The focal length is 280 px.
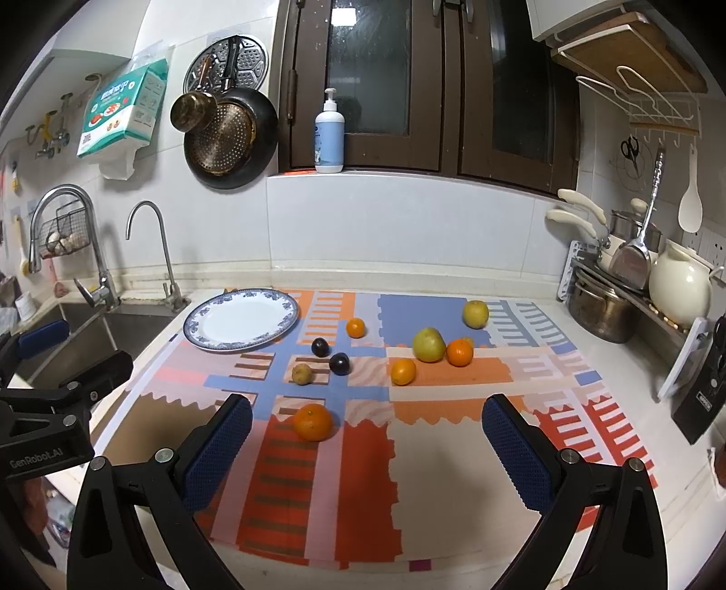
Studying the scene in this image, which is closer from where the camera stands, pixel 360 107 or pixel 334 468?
pixel 334 468

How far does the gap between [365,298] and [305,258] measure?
0.159 metres

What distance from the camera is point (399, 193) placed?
52.0 centimetres

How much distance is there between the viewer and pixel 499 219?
1.766 feet

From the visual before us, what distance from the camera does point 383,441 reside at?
27.3 cm

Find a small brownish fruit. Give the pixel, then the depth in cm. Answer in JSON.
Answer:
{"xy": [301, 373], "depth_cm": 33.7}

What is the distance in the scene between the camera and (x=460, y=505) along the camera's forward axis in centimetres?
20.2

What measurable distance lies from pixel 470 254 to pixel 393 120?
13.74 inches

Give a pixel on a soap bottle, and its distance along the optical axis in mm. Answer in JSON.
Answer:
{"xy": [329, 136], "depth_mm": 466}

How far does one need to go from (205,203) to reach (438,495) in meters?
0.668

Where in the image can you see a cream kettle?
(679, 290)

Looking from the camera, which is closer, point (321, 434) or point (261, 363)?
point (321, 434)

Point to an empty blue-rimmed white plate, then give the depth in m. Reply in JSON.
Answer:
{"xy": [200, 336], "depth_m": 0.409}

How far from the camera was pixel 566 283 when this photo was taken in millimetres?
566

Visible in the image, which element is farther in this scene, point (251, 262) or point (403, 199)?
point (251, 262)

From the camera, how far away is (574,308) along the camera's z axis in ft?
1.705

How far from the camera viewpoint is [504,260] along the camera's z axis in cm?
58.6

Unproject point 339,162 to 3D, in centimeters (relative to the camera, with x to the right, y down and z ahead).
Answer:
(-5.7, -30.2, 50.5)

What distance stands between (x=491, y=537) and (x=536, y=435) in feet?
0.625

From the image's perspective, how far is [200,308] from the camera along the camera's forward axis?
1.581ft

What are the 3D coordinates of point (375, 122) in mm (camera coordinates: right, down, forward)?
(19, -415, 511)
